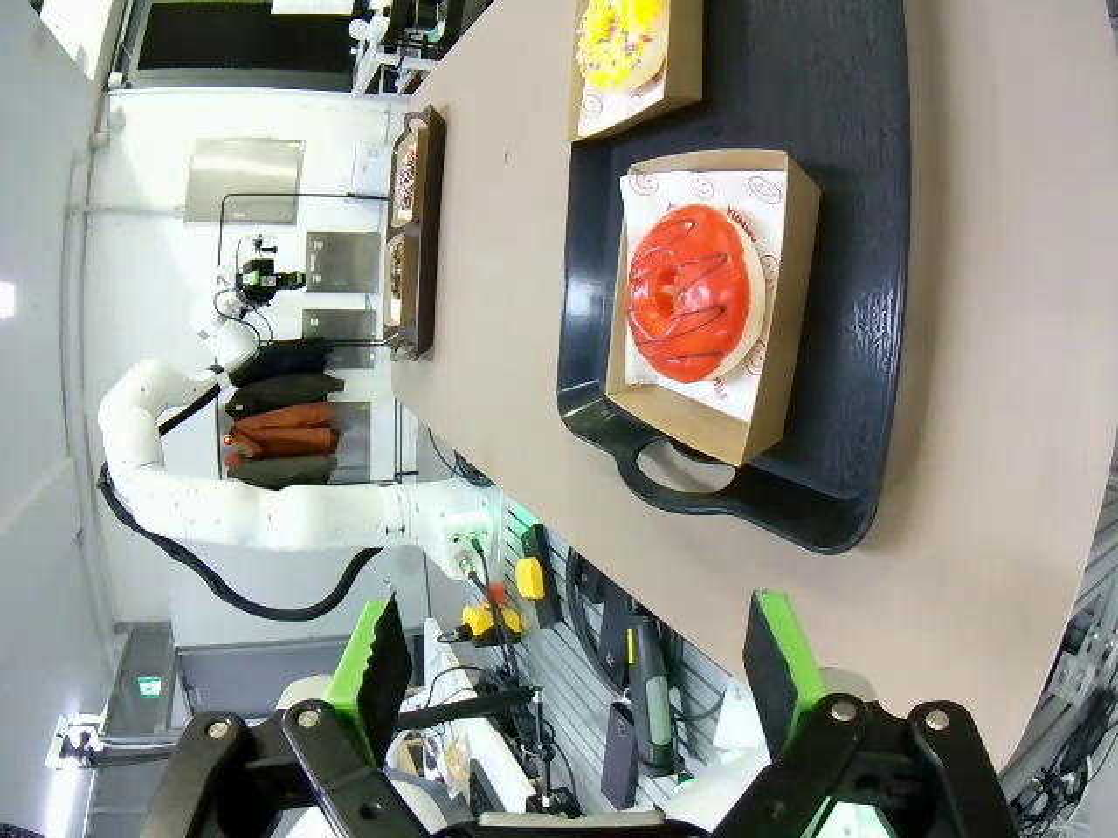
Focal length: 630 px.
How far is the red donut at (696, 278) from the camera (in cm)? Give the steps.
Real size ≈ 9.2 cm
Opposite edges: (696, 205), (696, 381)
Apparent size = 381 - 205 = 176 px
Distance = focal length * real size / apparent size = 630 * 9.2 / 176 = 32.9 cm
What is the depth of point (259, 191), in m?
3.950
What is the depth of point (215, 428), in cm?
404.1
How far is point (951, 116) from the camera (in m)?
0.203
